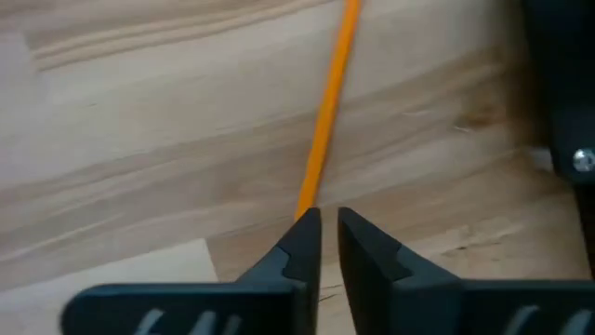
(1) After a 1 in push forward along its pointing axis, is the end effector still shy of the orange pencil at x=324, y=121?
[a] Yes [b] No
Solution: [a] Yes
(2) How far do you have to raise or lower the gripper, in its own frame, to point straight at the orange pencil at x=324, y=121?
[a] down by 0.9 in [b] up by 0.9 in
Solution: [b] up by 0.9 in
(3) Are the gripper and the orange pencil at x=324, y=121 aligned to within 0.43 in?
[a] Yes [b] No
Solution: [b] No
